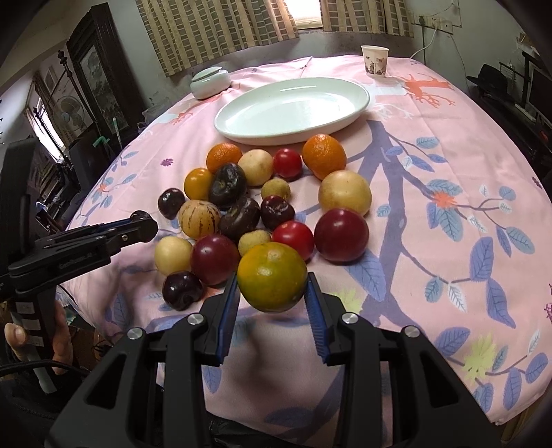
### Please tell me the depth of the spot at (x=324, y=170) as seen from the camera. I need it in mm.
192mm

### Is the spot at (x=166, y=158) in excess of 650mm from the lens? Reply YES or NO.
NO

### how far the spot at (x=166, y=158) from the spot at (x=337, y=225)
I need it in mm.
344mm

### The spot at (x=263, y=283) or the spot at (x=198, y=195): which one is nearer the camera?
the spot at (x=263, y=283)

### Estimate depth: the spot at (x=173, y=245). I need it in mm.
167mm

